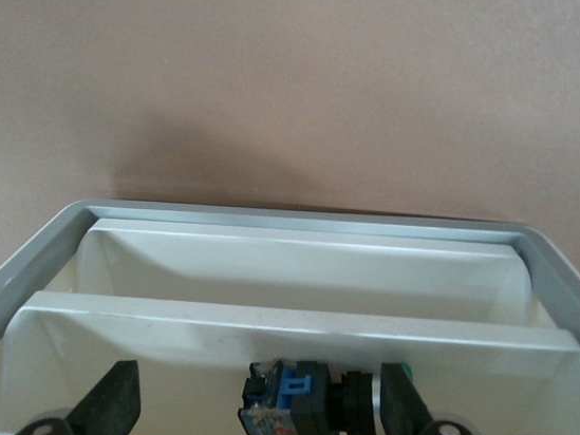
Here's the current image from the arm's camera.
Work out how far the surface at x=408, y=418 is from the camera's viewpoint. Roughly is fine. The surface at x=408, y=418 appears at a camera distance of 117 mm.
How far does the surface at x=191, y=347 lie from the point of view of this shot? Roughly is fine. The depth at the surface at x=191, y=347 is 188 mm.
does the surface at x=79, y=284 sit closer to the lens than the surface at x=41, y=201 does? yes
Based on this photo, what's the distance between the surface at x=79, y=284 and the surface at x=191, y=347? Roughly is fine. The vector from the surface at x=79, y=284 to the surface at x=191, y=347 has a length of 86 mm.
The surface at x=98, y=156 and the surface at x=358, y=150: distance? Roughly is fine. The actual distance between the surface at x=98, y=156 and the surface at x=358, y=150 is close to 157 mm.
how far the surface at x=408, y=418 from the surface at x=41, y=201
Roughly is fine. The estimated distance from the surface at x=41, y=201 to the surface at x=408, y=418 is 264 mm.
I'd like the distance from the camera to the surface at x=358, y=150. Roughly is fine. From where the picture was taken, the surface at x=358, y=150 is about 231 mm away.
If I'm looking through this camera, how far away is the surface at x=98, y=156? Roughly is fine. From where the picture was taken, the surface at x=98, y=156 is about 251 mm away.
